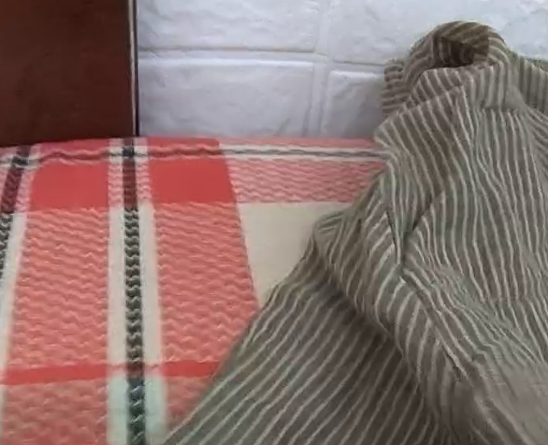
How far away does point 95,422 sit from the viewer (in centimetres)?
17.5

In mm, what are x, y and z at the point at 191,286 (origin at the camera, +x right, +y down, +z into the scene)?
(-31, 24, 226)

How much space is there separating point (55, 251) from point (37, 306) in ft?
0.099

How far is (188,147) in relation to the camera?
0.968 feet

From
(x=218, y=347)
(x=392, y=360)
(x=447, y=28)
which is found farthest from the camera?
(x=447, y=28)

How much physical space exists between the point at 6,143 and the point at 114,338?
118 mm

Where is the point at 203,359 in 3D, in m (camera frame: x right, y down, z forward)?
(-0.024, 0.046, 0.200)

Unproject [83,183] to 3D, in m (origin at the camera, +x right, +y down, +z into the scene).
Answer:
(-0.085, -0.019, 0.265)

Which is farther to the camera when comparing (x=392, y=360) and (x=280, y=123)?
(x=280, y=123)

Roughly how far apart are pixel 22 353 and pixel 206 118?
0.491 ft

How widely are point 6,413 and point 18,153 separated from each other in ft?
0.455

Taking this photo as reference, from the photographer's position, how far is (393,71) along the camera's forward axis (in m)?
0.291

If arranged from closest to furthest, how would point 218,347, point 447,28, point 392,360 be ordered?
point 392,360
point 218,347
point 447,28

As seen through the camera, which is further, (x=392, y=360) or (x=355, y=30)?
(x=355, y=30)

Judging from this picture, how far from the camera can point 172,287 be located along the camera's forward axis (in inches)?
8.87

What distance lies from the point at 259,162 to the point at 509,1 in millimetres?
157

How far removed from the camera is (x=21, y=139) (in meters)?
0.261

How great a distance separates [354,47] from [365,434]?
7.54 inches

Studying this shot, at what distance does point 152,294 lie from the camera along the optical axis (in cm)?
22.1

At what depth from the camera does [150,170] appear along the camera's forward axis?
0.908ft

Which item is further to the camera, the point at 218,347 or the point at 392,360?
the point at 218,347

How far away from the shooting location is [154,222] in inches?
9.93

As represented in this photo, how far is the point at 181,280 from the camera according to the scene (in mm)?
229
